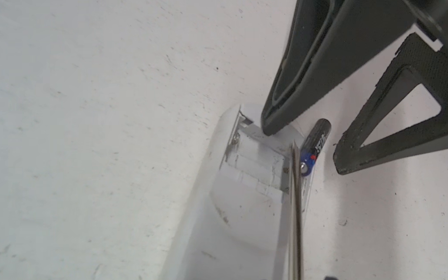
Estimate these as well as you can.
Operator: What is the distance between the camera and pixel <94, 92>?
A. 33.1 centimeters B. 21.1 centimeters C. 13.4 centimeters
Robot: C
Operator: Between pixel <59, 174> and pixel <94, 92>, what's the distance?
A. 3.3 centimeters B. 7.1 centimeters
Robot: A
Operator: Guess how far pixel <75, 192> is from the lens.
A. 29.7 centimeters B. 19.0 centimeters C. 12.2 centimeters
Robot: C
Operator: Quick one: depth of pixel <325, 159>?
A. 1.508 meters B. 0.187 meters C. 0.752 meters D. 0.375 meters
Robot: B
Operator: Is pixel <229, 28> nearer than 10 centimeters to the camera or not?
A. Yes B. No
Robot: B
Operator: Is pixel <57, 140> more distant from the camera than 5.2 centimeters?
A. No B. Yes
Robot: B
